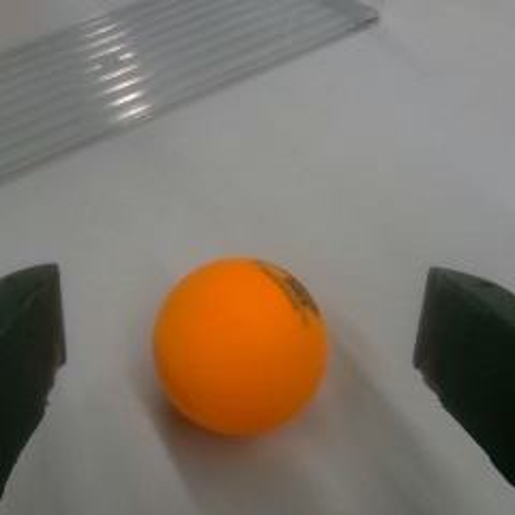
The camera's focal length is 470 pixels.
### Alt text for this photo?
An orange ball sits on a pale surface between two dark gripper fingers, with a clear ridged object behind it.

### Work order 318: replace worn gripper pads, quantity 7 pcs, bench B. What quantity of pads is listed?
7 pcs

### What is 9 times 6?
9 times 6 is 54.

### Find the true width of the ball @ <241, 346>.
3.8 cm

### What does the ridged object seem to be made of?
It seems to be made of clear plastic.

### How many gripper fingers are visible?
Two fingers

